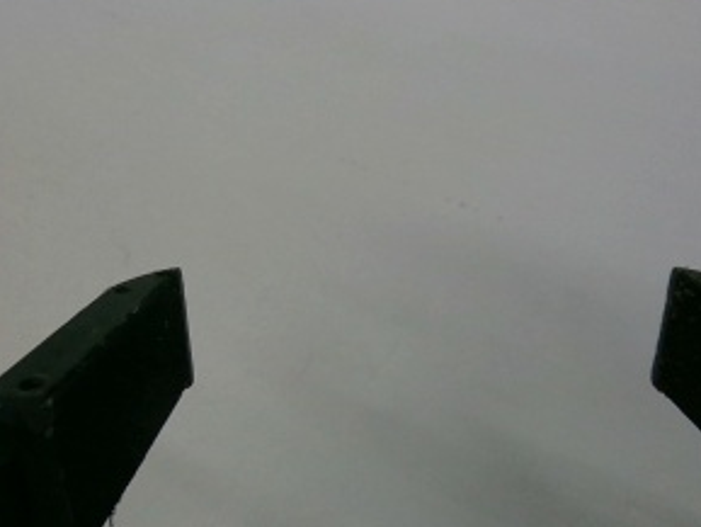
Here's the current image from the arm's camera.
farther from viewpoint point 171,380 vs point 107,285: point 107,285
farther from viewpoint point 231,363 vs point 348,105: point 348,105
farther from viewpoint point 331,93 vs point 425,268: point 331,93
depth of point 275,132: 22 cm
